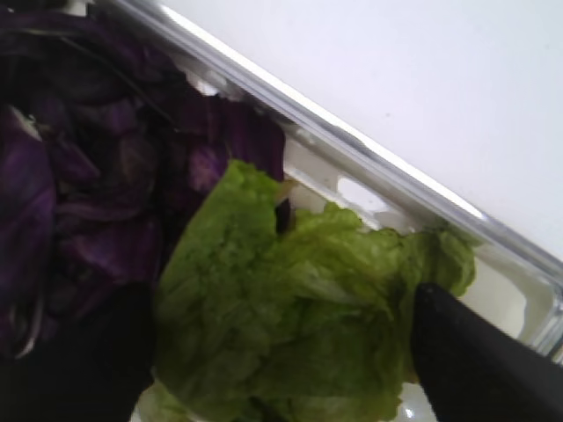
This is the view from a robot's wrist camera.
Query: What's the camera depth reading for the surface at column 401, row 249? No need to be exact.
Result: Roughly 143 millimetres.
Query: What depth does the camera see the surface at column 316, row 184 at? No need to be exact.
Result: Roughly 150 millimetres.
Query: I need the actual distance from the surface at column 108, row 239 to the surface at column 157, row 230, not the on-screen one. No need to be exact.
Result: Roughly 16 millimetres.
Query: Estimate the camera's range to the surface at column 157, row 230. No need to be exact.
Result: Roughly 140 millimetres.
